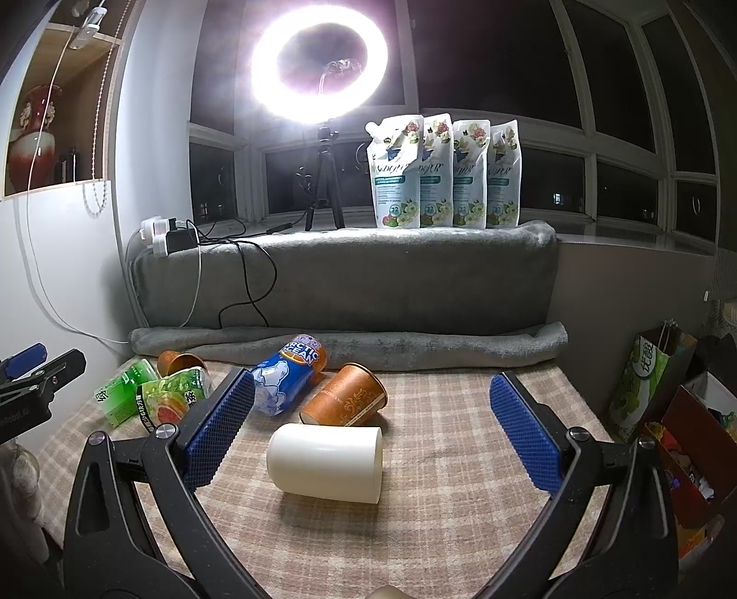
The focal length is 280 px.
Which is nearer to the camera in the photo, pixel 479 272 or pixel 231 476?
pixel 231 476

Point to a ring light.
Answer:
[320,65]

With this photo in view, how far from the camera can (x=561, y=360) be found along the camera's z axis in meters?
0.445

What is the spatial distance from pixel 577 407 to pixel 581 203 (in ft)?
4.102

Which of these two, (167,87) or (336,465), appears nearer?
(336,465)

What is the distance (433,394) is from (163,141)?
884 millimetres

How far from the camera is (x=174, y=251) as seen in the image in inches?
17.91

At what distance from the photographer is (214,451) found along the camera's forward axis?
70 millimetres

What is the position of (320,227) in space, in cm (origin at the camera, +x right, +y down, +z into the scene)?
(-9.9, -12.7, 54.7)

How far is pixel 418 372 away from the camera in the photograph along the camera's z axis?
0.414 metres

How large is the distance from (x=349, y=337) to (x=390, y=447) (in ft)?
0.621

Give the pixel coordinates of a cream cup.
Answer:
(327, 462)

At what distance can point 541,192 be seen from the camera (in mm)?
1089

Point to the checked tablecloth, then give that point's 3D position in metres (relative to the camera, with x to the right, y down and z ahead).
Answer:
(438, 484), at (0.066, 0.188, 0.224)

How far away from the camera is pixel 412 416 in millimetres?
327

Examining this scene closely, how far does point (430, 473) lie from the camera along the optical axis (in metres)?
0.239

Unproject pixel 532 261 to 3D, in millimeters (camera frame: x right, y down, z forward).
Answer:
(257, -48, 398)

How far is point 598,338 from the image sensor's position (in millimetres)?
427

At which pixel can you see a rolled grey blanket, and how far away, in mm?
(350, 346), 424 mm

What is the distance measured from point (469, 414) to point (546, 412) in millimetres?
278

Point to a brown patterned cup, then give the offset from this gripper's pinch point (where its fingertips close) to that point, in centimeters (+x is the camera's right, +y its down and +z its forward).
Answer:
(346, 399), offset (-2.7, 7.8, 15.8)

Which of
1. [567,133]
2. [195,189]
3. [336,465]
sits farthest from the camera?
[567,133]

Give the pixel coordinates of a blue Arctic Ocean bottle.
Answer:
(288, 378)
